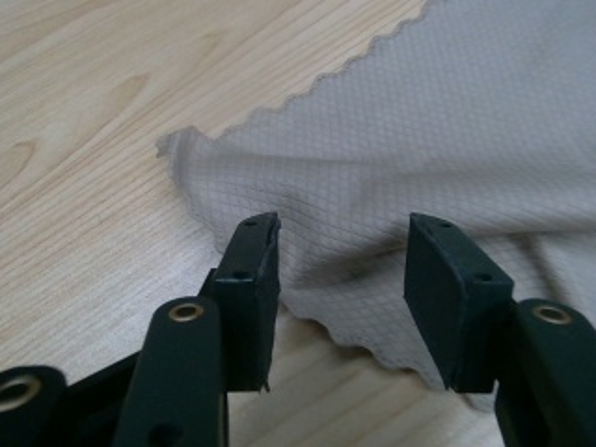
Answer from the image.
Determine whether the surface at (220,269) is positioned at a distance of less than 100 mm from the camera.
yes
If you stretched a string from the surface at (362,155) straight to the cloth at (487,120), how long would it be, in millimetres?
approximately 45 mm
Depth comparison between the surface at (198,146) and the surface at (338,181): which is farther?
the surface at (198,146)
So how far away from us is the cloth at (487,120) in this picture, in millimetres?
approximately 139 mm
Say which is nearer to the lens: the surface at (75,71) or the surface at (362,155).
the surface at (362,155)
Work out how much farther the surface at (317,118) lies from the camera than the surface at (270,393) does. (Unit: millimetres)
approximately 33 mm
